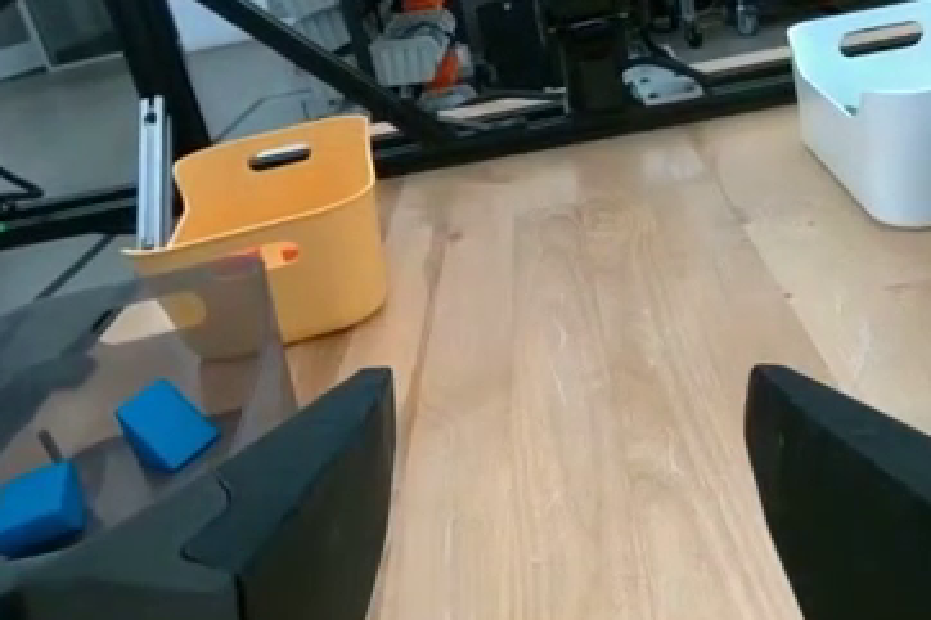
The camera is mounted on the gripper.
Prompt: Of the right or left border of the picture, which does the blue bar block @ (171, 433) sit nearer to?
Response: left

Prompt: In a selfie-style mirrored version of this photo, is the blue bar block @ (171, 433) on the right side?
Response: yes

